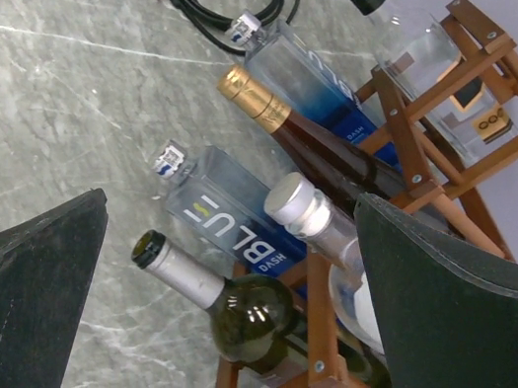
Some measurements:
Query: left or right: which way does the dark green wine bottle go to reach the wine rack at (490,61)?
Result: right
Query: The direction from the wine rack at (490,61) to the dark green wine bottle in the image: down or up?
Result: down
